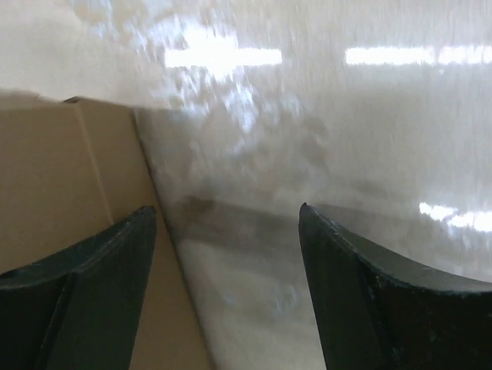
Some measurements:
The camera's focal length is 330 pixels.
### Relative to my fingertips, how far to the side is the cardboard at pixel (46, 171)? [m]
left 0.066

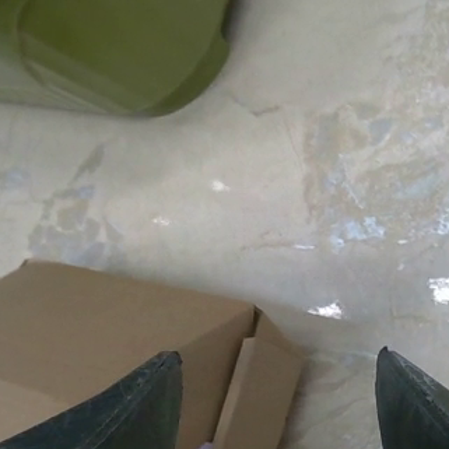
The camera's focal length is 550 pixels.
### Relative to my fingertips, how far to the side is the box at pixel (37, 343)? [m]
left 0.103

